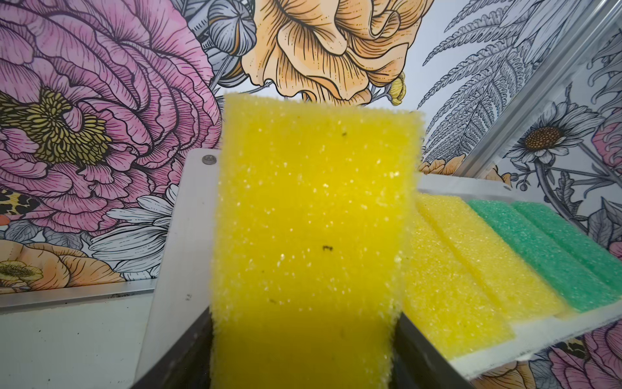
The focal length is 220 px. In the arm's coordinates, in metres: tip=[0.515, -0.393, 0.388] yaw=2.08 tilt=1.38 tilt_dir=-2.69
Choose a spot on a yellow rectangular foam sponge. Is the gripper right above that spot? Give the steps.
Yellow rectangular foam sponge: pixel (525, 299)
Where the gripper would land: (298, 322)
Gap right in the image ≈ 0.178 m
Gap up in the image ≈ 0.036 m
Image right, in the arm's axes = (cos(yaw), sin(yaw)) = (cos(2.08), sin(2.08)) = (-0.487, 0.873)
Image up, in the arm's axes = (-sin(yaw), cos(yaw)) = (-0.873, -0.487)
Move = gap right · image right + gap up · image up = 0.178 · (-0.487, 0.873) + 0.036 · (-0.873, -0.487) = (-0.118, 0.138) m
New position = tip + move = (0.515, -0.393) + (-0.118, 0.138) = (0.397, -0.255) m
Distance to move = √((-0.118)² + 0.138²) = 0.182 m
Lined up (within 0.02 m)? 0.182 ≥ 0.02, so no
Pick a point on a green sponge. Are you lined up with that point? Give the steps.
Green sponge: pixel (543, 258)
Where the gripper would land: (298, 322)
Gap right in the image ≈ 0.246 m
Gap up in the image ≈ 0.082 m
Image right, in the arm's axes = (cos(yaw), sin(yaw)) = (cos(2.08), sin(2.08)) = (-0.487, 0.873)
Image up, in the arm's axes = (-sin(yaw), cos(yaw)) = (-0.873, -0.487)
Move = gap right · image right + gap up · image up = 0.246 · (-0.487, 0.873) + 0.082 · (-0.873, -0.487) = (-0.191, 0.175) m
New position = tip + move = (0.515, -0.393) + (-0.191, 0.175) = (0.324, -0.218) m
Distance to move = √((-0.191)² + 0.175²) = 0.259 m
Lined up (within 0.02 m)? 0.259 ≥ 0.02, so no
